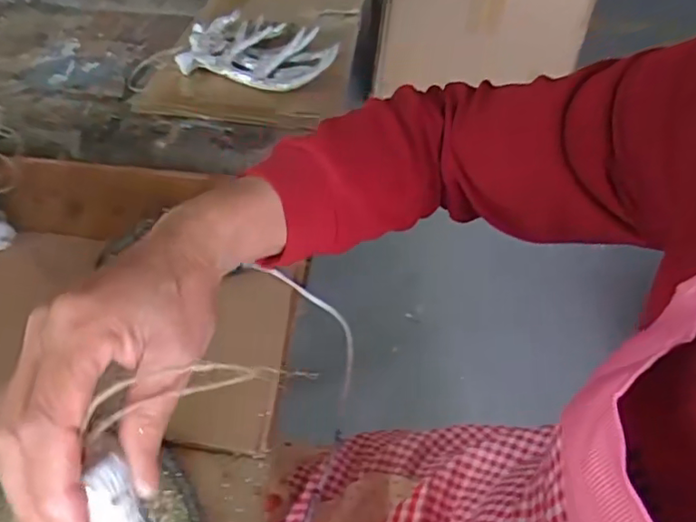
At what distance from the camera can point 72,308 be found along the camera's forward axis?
20.7 centimetres

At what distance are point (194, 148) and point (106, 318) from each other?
1.908ft

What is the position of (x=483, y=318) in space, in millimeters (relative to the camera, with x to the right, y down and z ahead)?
(300, 129, 1352)

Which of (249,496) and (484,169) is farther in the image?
(249,496)

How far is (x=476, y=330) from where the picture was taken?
53.42 inches

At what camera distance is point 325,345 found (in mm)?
1179

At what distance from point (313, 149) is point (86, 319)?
163mm

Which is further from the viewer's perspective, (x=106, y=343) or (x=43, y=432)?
(x=106, y=343)

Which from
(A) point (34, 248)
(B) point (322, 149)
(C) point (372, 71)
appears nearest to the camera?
(B) point (322, 149)

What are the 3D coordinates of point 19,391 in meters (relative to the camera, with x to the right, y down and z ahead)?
(-0.125, 0.050, 0.205)

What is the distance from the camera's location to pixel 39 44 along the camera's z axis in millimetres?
958

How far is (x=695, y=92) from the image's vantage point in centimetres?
25.8

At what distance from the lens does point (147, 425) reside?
224 millimetres

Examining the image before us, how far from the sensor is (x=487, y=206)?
0.362 metres

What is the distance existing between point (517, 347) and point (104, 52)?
1.070 meters

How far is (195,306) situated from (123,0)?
114.1cm

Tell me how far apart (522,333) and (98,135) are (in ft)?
3.341

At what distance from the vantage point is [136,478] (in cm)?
21.6

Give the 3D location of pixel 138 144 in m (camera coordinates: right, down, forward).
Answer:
(-0.286, -0.159, 0.748)

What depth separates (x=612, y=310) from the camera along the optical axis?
1.358 meters

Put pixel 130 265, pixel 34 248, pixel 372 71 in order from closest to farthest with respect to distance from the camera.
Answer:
pixel 130 265
pixel 34 248
pixel 372 71

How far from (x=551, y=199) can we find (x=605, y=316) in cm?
112.6
